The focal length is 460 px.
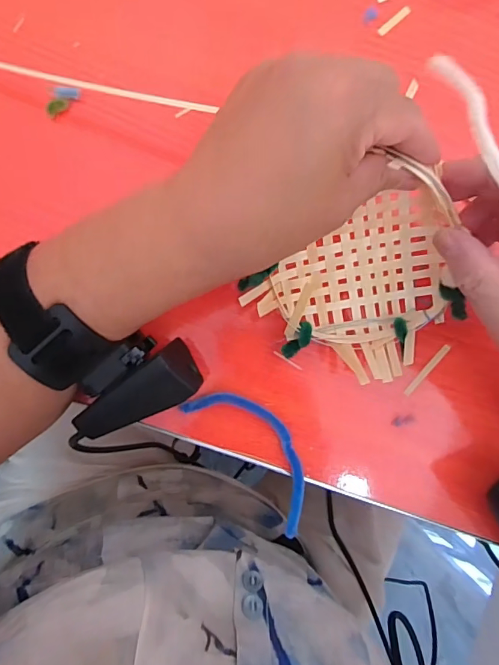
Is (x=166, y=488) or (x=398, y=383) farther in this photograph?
(x=166, y=488)

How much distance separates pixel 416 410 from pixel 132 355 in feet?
0.581

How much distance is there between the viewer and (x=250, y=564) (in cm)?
26.7

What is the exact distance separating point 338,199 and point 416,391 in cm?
14.7

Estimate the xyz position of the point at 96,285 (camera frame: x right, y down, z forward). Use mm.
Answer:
(-66, -20, 196)

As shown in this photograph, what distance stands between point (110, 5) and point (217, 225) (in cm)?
20.9

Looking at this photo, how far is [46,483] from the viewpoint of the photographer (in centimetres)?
46.3

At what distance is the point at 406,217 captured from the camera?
251 mm

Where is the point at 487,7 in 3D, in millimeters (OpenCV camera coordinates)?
(153, -208, 292)

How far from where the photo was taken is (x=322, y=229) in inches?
8.00

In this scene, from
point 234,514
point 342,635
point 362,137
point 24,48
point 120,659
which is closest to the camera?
point 362,137

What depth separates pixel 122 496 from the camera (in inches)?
16.61

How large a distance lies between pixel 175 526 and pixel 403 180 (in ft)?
0.918

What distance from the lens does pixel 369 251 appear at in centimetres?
26.1

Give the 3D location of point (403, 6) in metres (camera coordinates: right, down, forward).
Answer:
(0.099, -0.209, 0.292)

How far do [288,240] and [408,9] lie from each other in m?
0.209

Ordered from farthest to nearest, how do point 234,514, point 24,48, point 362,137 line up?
point 234,514 > point 24,48 > point 362,137

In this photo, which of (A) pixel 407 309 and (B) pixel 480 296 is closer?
(B) pixel 480 296

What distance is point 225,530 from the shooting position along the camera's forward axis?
339 millimetres

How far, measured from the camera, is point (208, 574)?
0.831 feet

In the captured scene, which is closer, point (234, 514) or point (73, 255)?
point (73, 255)

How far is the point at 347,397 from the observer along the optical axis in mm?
287

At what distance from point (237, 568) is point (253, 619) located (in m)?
0.027
